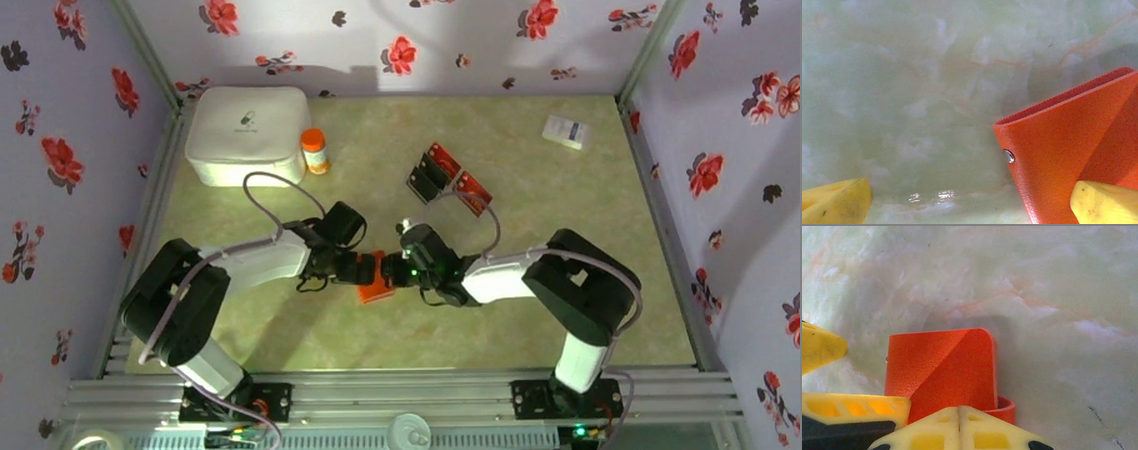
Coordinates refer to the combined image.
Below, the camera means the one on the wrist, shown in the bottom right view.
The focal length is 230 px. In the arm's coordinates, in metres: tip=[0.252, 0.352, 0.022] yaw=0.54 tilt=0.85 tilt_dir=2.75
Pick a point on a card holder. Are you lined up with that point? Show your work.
Card holder: pixel (942, 368)
Going straight down, the gripper lands at: (981, 412)
Offset right in the image ≈ -0.014 m
Offset up in the image ≈ 0.021 m
Image right, in the arm's axes = (cos(yaw), sin(yaw)) = (cos(0.54), sin(0.54)) = (0.858, 0.514)
Image up, in the arm's axes = (-sin(yaw), cos(yaw)) = (-0.514, 0.858)
Move = offset right * image right + offset up * image up = -0.014 * (0.858, 0.514) + 0.021 * (-0.514, 0.858) = (-0.023, 0.011) m
Target = tip + move = (0.252, 0.352) + (-0.023, 0.011) = (0.229, 0.363) m
Length of the move = sqrt((-0.023)^2 + 0.011^2) = 0.025 m
Lined up (within 0.02 m)? 0.025 >= 0.02, so no
